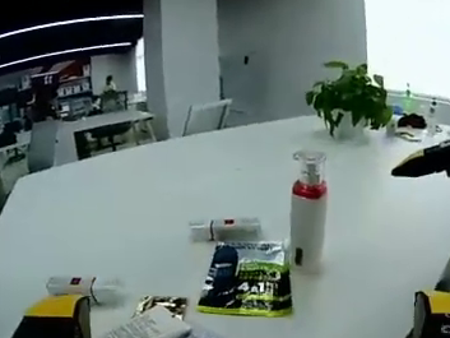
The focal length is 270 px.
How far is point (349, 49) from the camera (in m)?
2.43
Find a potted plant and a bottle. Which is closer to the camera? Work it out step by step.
Potted plant: at (351, 95), depth ≈ 100.2 cm
Bottle: at (309, 203), depth ≈ 31.7 cm
Compare the depths: 31.7 < 100.2
Closer: bottle
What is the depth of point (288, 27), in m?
2.89
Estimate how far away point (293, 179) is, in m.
0.70
